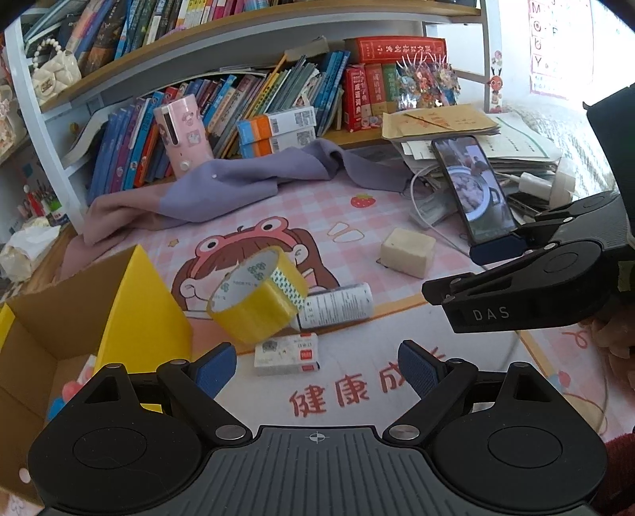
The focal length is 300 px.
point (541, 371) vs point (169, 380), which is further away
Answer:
Point (541, 371)
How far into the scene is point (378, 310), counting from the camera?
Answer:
28.7 cm
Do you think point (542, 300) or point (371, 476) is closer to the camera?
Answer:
Point (371, 476)
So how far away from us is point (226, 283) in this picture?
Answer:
28.8 cm
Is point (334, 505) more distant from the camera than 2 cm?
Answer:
Yes
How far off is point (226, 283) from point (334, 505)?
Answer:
26.8 cm
